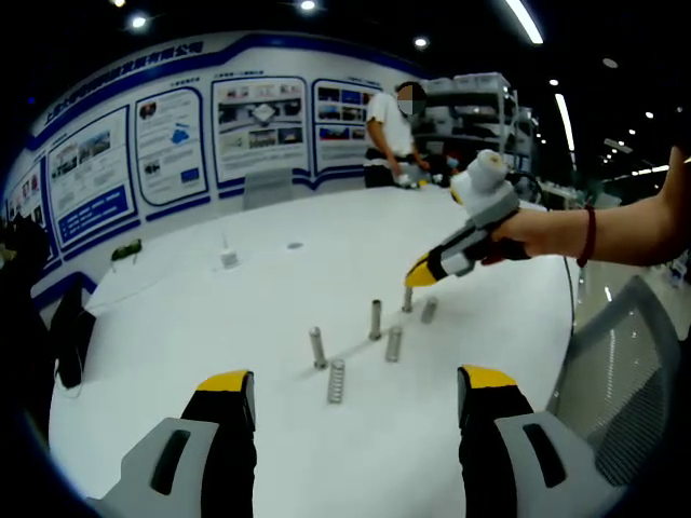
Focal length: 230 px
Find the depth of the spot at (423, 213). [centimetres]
83.4
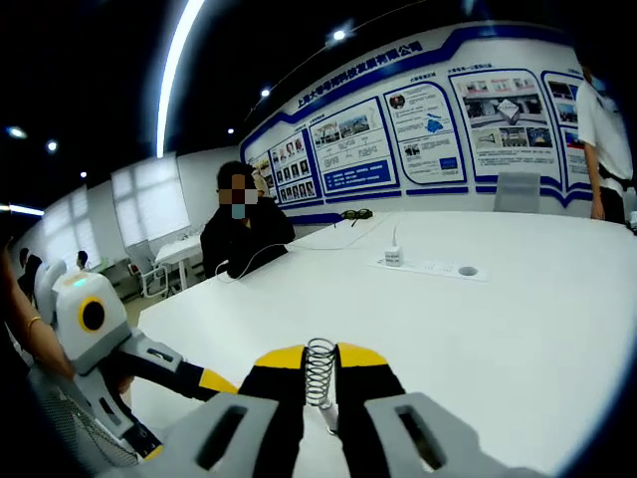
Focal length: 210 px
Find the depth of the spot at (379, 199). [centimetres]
239.3
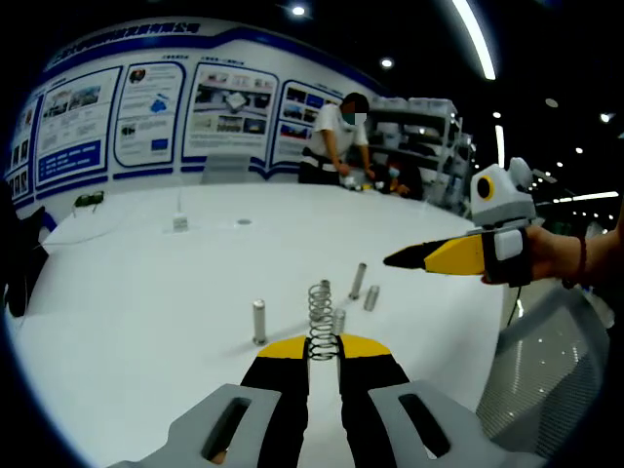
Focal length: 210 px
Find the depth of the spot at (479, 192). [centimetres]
17.5
